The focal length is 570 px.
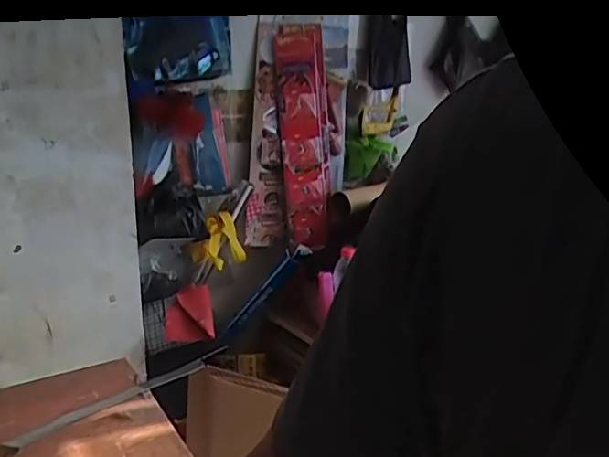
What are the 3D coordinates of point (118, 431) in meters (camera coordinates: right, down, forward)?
(-0.279, 0.305, 0.856)

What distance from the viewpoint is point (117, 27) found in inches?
41.55

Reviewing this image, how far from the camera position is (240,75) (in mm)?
1399

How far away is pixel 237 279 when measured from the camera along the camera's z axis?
157.7 cm

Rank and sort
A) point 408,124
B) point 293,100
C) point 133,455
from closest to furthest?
1. point 133,455
2. point 293,100
3. point 408,124

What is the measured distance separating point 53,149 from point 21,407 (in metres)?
0.453

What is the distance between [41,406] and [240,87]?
0.854 m

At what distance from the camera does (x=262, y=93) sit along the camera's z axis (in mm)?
1423

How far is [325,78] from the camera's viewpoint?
145.5 centimetres

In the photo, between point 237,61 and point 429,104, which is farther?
point 429,104

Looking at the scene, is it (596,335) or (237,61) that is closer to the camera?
(596,335)

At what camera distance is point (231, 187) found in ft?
4.725

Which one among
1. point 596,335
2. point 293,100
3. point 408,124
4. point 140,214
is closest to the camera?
point 596,335

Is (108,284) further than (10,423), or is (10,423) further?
(108,284)

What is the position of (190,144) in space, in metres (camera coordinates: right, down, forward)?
(-0.262, -0.193, 1.316)

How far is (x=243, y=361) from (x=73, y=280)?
0.467 metres

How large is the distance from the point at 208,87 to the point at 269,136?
191 millimetres

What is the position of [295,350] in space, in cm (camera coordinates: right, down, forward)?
(-2.3, 32.7, 153.2)

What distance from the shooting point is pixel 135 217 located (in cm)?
125.6

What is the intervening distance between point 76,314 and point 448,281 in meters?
1.128

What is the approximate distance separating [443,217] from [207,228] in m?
1.124

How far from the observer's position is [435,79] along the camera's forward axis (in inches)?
67.64

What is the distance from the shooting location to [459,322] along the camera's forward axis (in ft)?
0.962
